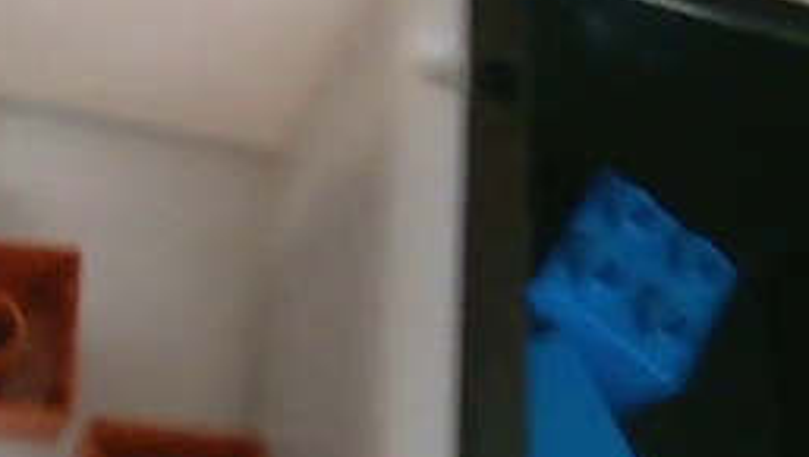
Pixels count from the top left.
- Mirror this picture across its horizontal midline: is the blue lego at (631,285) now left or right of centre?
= right
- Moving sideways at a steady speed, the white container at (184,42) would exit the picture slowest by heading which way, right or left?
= right
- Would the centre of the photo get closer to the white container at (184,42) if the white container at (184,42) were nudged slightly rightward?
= yes
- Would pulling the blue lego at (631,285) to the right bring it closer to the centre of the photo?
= no
